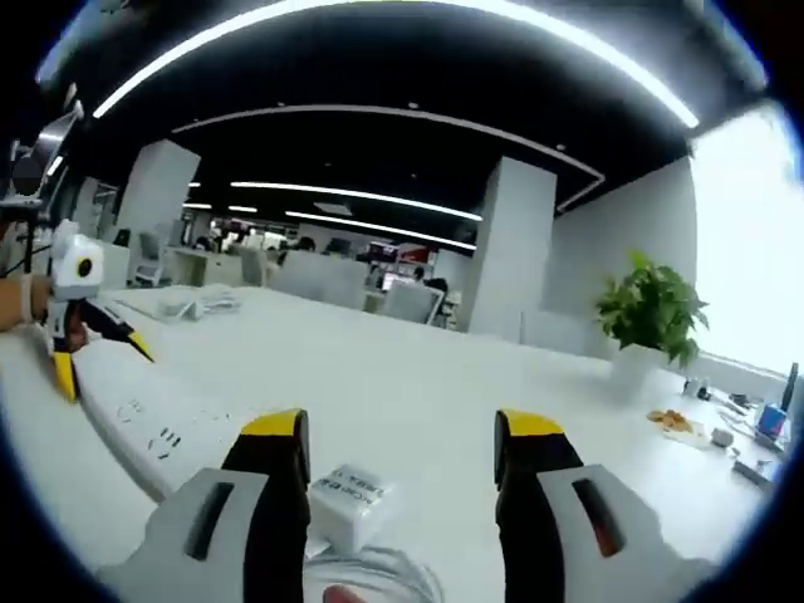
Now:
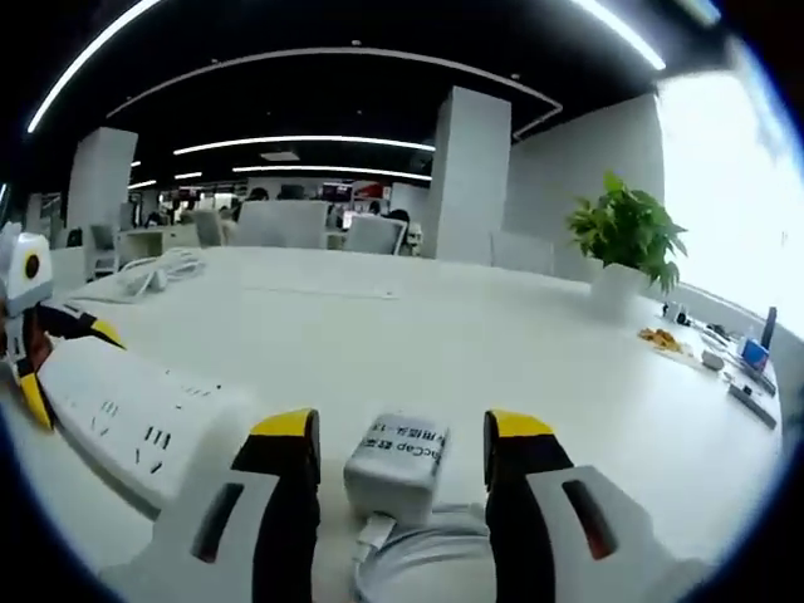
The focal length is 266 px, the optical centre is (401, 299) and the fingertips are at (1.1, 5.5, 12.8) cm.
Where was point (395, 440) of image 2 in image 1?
[343, 484]
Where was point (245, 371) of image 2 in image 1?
[260, 403]
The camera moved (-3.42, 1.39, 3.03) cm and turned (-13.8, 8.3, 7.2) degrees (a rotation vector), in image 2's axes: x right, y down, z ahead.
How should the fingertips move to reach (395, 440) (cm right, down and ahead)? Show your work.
Same point in image 1: (343, 484)
Lens distortion: too large to triangulate
Depth ≈ 9.8 cm
Right of the camera ≈ -0.2 cm
Down from the camera ≈ 5.7 cm
From the fingertips = (right, down, depth) − fingertips = (-0.2, 5.7, 9.8) − (1.1, 5.5, 12.8) = (-1.3, 0.2, -3.0) cm
Between the fingers? maybe
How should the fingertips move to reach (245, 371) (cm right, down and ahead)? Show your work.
Same point in image 1: (260, 403)
Lens distortion: too large to triangulate
Depth ≈ 19.0 cm
Right of the camera ≈ -13.1 cm
Down from the camera ≈ 6.0 cm
From the fingertips = (right, down, depth) − fingertips = (-13.1, 6.0, 19.0) − (1.1, 5.5, 12.8) = (-14.2, 0.5, 6.2) cm
Between the fingers? no
